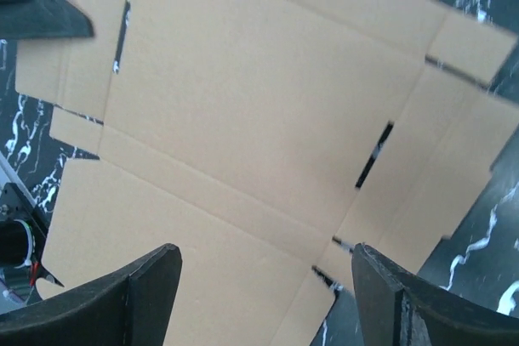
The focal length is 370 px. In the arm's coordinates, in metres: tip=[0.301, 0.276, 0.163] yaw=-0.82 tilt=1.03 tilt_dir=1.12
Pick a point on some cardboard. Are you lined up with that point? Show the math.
Cardboard: pixel (259, 89)
Going straight down, the gripper lands at: (370, 240)
Error right in the image: about -0.054 m
Error up in the image: about 0.104 m
Image right, in the arm's axes = (cos(yaw), sin(yaw)) = (cos(-0.82), sin(-0.82)) = (0.682, -0.731)
Image up, in the arm's axes = (-sin(yaw), cos(yaw)) = (0.731, 0.682)
Move = error right * image right + error up * image up = -0.054 * (0.682, -0.731) + 0.104 * (0.731, 0.682) = (0.039, 0.110) m
New position = tip + move = (0.301, 0.276) + (0.039, 0.110) = (0.340, 0.386) m
Distance to move = sqrt(0.039^2 + 0.110^2) = 0.117 m
Lined up (within 0.02 m)? 0.117 >= 0.02, so no
